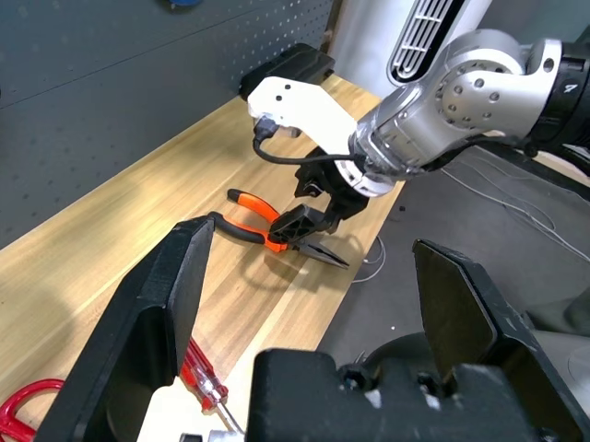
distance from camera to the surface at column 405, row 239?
50.4 inches

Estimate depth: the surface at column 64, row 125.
12.4 inches

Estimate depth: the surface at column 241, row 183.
18.8 inches

